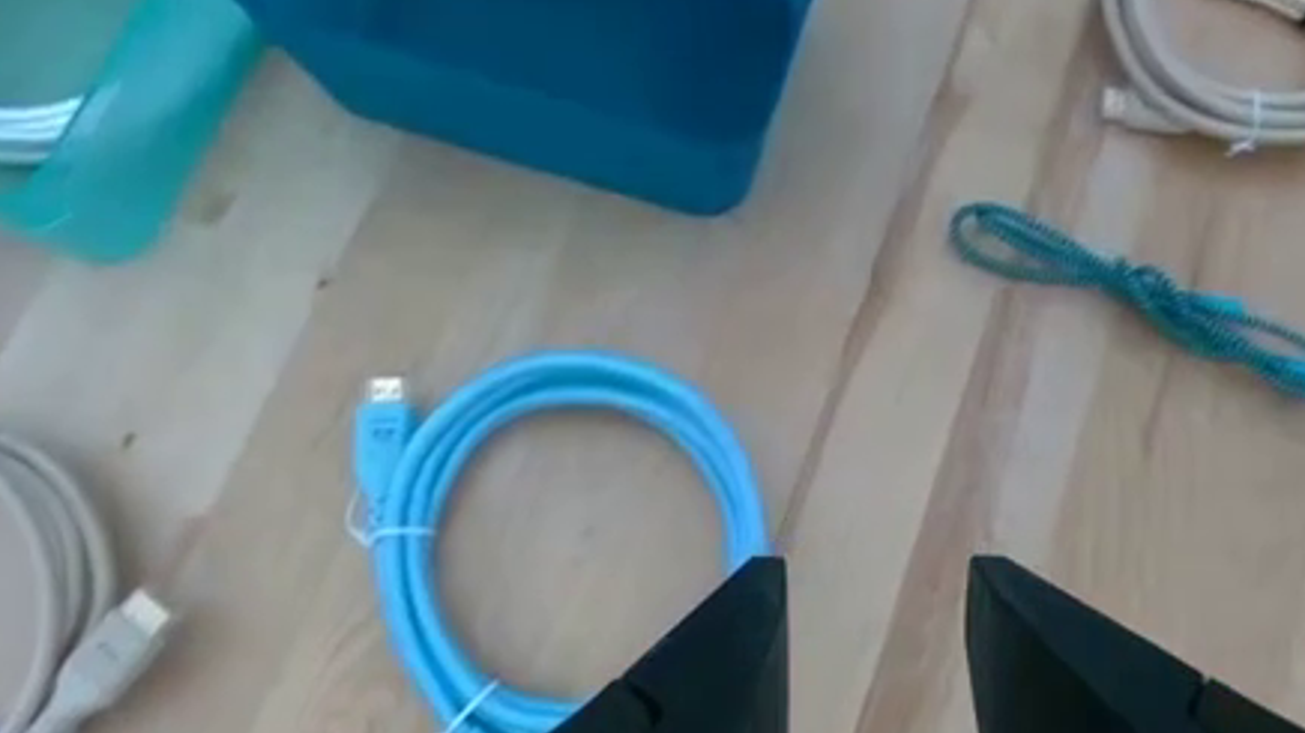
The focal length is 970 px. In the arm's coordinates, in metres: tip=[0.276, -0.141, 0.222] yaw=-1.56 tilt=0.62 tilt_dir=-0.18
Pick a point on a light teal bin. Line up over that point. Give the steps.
Light teal bin: at (46, 10)
Spot straight below the gripper: (726, 650)
Offset right in the image ≈ -0.268 m
Offset up in the image ≈ 0.243 m
Image right, in the arm's axes = (cos(yaw), sin(yaw)) = (cos(-1.56), sin(-1.56)) = (0.011, -1.000)
Image up, in the arm's axes = (-sin(yaw), cos(yaw)) = (1.000, 0.011)
Move = offset right × image right + offset up × image up = -0.268 × (0.011, -1.000) + 0.243 × (1.000, 0.011) = (0.240, 0.271) m
New position = tip + move = (0.276, -0.141) + (0.240, 0.271) = (0.516, 0.130) m
Length of the move = √(0.240² + 0.271²) = 0.362 m
Lined up before the move (within 0.02 m)? 0.362 ≥ 0.02, so no
